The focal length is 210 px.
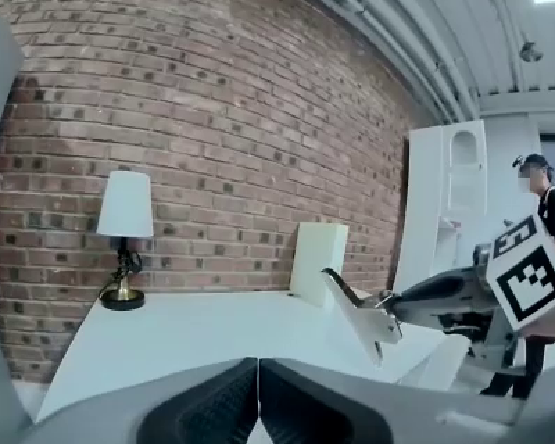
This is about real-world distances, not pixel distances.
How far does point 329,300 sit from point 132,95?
102.5cm

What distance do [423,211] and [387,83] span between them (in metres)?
1.022

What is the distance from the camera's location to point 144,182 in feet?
1.704

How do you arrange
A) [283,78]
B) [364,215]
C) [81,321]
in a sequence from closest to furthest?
[81,321]
[283,78]
[364,215]

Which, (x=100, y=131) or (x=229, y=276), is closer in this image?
(x=100, y=131)

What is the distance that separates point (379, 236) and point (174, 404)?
1.533m

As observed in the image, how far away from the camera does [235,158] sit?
799 mm

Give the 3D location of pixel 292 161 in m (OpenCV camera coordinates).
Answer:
(0.067, -0.273, 0.950)

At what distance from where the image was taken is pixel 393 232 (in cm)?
150.8

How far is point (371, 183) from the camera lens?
1.308 metres

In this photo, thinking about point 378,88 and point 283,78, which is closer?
point 283,78

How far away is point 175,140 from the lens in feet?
2.206

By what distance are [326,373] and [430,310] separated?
19.6 cm

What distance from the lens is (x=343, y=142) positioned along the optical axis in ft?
3.767

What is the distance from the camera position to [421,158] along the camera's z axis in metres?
1.435

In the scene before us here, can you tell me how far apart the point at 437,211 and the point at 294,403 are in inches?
64.85

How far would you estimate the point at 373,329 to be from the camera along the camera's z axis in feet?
0.758

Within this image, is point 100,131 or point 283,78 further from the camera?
point 283,78

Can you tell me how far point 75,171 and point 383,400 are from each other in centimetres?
82.9

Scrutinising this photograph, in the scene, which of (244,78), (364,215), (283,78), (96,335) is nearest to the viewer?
(96,335)

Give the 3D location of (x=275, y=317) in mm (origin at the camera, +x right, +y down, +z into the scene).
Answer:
(-3, 305, 629)

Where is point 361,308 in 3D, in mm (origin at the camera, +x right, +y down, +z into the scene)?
(106, 104, 237)

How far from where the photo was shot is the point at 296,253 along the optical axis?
0.960 metres
